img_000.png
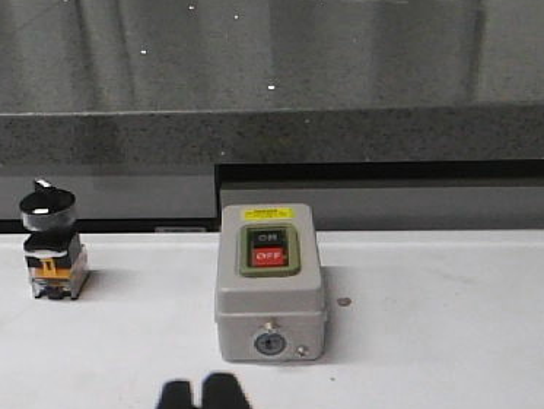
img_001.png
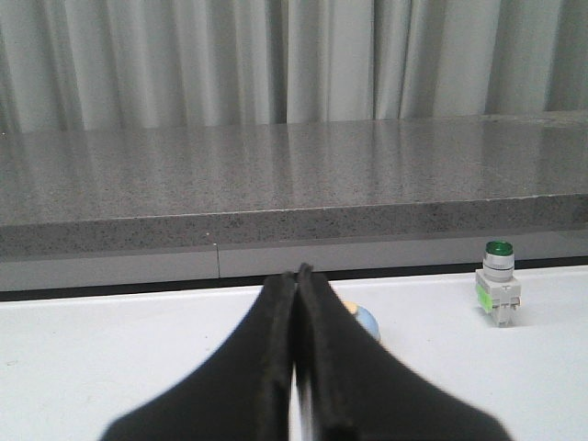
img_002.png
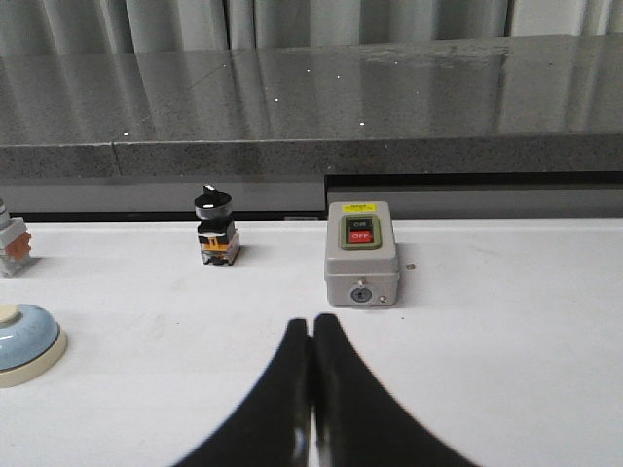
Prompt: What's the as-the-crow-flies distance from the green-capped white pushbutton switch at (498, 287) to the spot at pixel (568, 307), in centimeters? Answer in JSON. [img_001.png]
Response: {"result_cm": 10.8}

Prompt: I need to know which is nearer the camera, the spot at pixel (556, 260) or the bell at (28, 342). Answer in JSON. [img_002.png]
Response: {"result": "bell at (28, 342)"}

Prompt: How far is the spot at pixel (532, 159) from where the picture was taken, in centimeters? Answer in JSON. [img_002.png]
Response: {"result_cm": 46.6}

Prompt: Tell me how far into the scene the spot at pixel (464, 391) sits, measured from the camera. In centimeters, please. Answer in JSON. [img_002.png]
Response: {"result_cm": 31.5}

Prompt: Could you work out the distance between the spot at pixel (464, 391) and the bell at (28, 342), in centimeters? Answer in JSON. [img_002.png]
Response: {"result_cm": 30.1}

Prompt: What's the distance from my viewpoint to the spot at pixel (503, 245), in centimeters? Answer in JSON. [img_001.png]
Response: {"result_cm": 43.7}

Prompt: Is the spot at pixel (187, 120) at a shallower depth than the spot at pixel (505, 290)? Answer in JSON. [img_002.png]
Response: {"result": false}

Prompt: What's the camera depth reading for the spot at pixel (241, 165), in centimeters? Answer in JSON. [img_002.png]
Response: {"result_cm": 50.3}

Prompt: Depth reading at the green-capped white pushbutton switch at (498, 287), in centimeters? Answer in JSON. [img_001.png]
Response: {"result_cm": 43.4}

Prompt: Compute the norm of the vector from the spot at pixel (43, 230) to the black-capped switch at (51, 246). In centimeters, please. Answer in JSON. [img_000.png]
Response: {"result_cm": 1.1}

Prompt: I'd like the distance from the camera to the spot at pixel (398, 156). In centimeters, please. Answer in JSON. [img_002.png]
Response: {"result_cm": 47.9}

